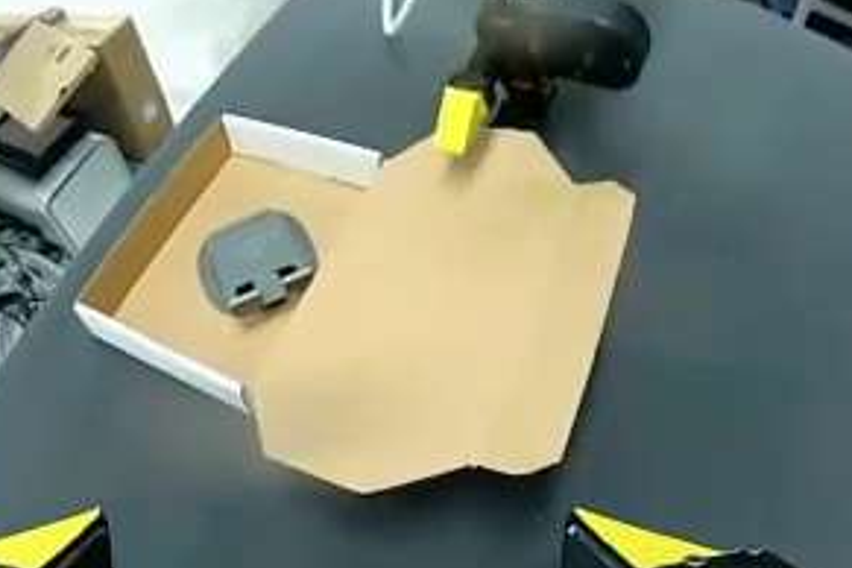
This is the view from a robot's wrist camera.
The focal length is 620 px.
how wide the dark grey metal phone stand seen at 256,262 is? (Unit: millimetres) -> Around 82 mm.
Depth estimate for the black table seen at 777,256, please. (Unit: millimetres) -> Around 396 mm.
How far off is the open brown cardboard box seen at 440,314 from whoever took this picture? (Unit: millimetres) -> Around 340 mm.
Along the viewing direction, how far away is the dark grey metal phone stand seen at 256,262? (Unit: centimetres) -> Around 42 cm.
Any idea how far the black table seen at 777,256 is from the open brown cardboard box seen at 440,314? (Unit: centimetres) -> Around 30 cm.
